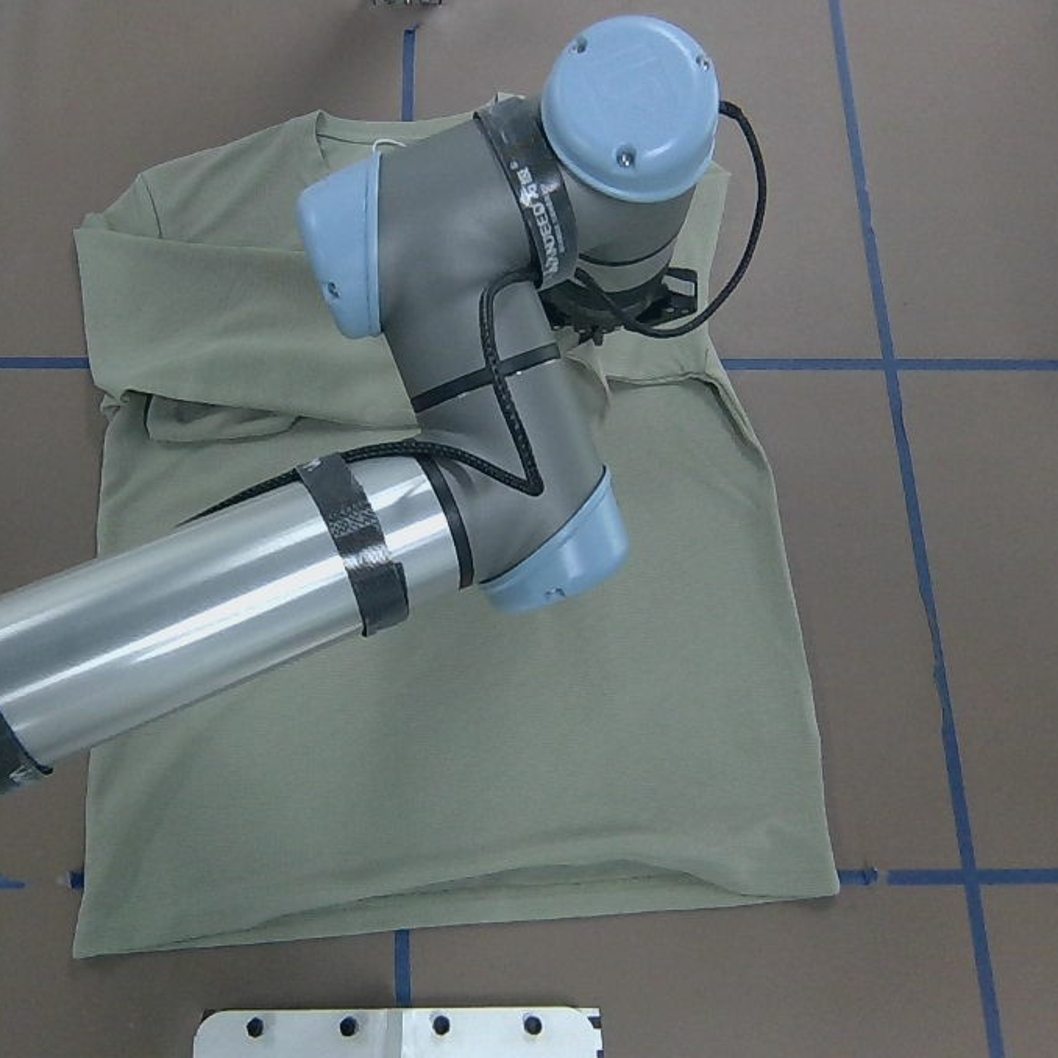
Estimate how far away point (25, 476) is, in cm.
86.0
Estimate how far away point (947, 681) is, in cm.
81.3
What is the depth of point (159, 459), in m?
0.864
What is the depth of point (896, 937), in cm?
74.8
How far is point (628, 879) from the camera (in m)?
0.757
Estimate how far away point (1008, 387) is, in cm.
89.6
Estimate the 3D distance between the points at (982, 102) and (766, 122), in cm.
20.2
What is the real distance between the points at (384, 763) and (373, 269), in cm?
41.7
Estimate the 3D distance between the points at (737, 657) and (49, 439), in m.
0.562
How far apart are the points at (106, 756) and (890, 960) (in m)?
0.560
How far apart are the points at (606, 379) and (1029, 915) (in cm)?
49.0
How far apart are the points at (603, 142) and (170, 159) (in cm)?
60.1
